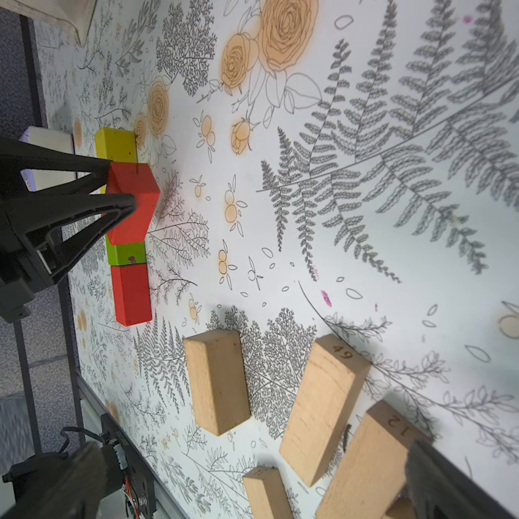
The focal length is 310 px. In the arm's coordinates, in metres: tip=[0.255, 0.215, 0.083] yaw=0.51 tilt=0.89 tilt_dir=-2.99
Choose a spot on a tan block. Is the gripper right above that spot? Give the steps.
Tan block: at (337, 369)
Where the gripper would land: (372, 380)
Offset right in the picture ≈ -0.011 m
Offset up in the picture ≈ 0.004 m
Picture right, in the arm's axes = (cos(yaw), sin(yaw)) = (cos(0.51), sin(0.51)) = (0.873, 0.488)
Picture up, in the arm's axes = (-sin(yaw), cos(yaw)) = (-0.488, 0.873)
Move = offset right * picture right + offset up * picture up = -0.011 * (0.873, 0.488) + 0.004 * (-0.488, 0.873) = (-0.012, -0.002) m
Goal = tip + move = (0.255, 0.215) + (-0.012, -0.002) = (0.243, 0.213) m
Distance to move = sqrt((-0.012)^2 + (-0.002)^2) = 0.012 m
Lined up (within 0.02 m)? 0.012 < 0.02, so yes
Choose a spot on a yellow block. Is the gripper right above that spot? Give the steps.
Yellow block: at (115, 141)
Where the gripper would land: (372, 380)
Offset right in the picture ≈ -0.256 m
Offset up in the picture ≈ 0.131 m
Picture right, in the arm's axes = (cos(yaw), sin(yaw)) = (cos(0.51), sin(0.51)) = (0.873, 0.488)
Picture up, in the arm's axes = (-sin(yaw), cos(yaw)) = (-0.488, 0.873)
Move = offset right * picture right + offset up * picture up = -0.256 * (0.873, 0.488) + 0.131 * (-0.488, 0.873) = (-0.287, -0.011) m
Goal = tip + move = (0.255, 0.215) + (-0.287, -0.011) = (-0.032, 0.204) m
Distance to move = sqrt((-0.287)^2 + (-0.011)^2) = 0.287 m
Lined up (within 0.02 m)? 0.287 >= 0.02, so no
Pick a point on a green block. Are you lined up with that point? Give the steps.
Green block: at (124, 255)
Where the gripper would land: (372, 380)
Offset right in the picture ≈ -0.253 m
Offset up in the picture ≈ 0.031 m
Picture right, in the arm's axes = (cos(yaw), sin(yaw)) = (cos(0.51), sin(0.51)) = (0.873, 0.488)
Picture up, in the arm's axes = (-sin(yaw), cos(yaw)) = (-0.488, 0.873)
Move = offset right * picture right + offset up * picture up = -0.253 * (0.873, 0.488) + 0.031 * (-0.488, 0.873) = (-0.236, -0.096) m
Goal = tip + move = (0.255, 0.215) + (-0.236, -0.096) = (0.019, 0.119) m
Distance to move = sqrt((-0.236)^2 + (-0.096)^2) = 0.255 m
Lined up (within 0.02 m)? 0.255 >= 0.02, so no
